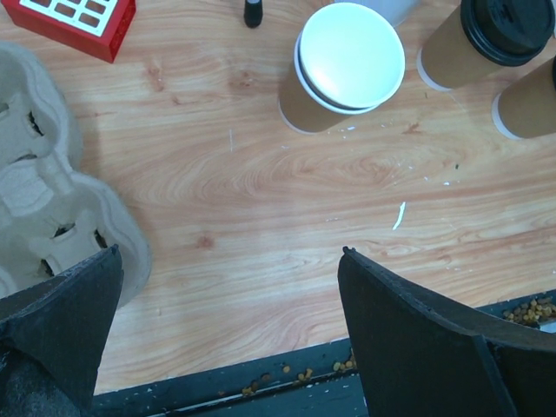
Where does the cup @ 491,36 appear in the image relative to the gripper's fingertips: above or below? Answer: Above.
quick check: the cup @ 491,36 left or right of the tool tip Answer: right
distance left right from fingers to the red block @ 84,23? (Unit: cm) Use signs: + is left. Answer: +13.2
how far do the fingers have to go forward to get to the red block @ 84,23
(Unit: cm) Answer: 25.7
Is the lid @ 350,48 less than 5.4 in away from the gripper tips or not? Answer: Nope.
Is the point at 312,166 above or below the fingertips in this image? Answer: Above.
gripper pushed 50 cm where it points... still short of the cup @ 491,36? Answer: Nope.
